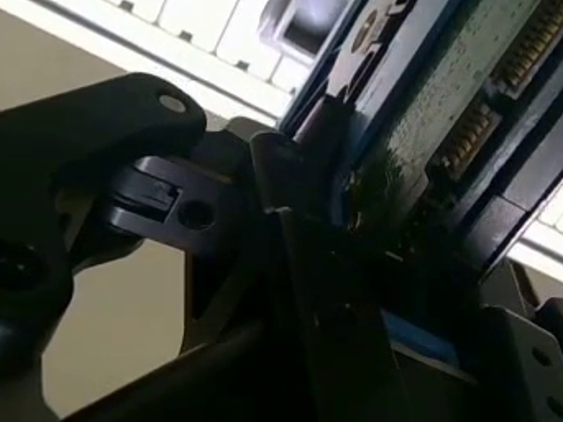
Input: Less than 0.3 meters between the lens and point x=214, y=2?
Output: No
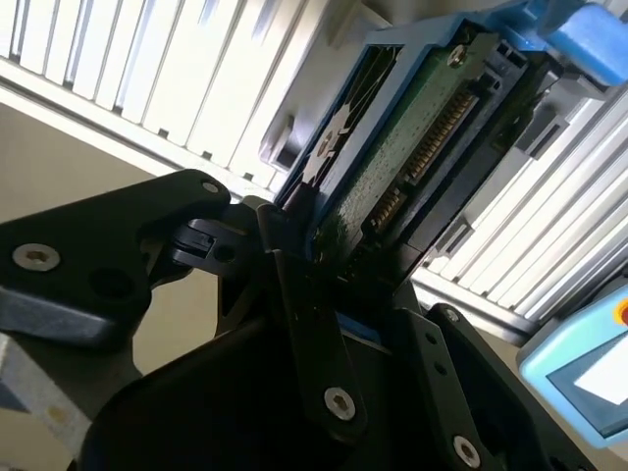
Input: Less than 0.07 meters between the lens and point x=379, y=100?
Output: No
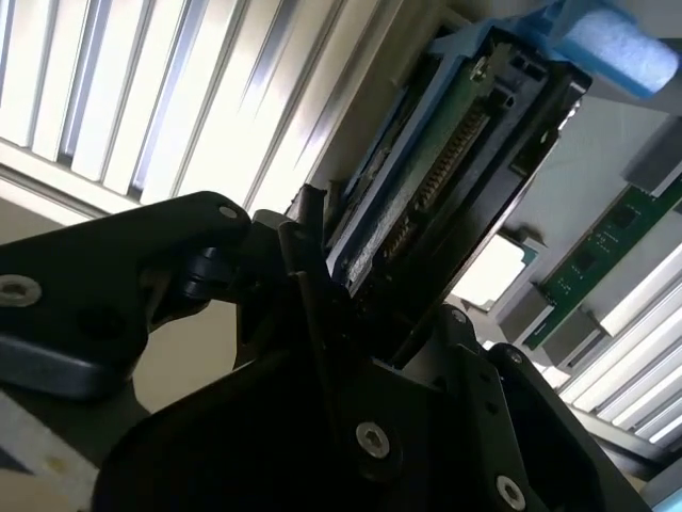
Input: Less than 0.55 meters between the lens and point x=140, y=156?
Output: Yes
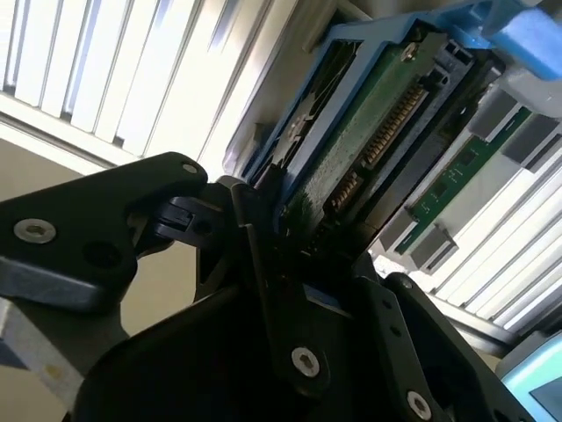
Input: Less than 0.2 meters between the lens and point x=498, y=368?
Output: No
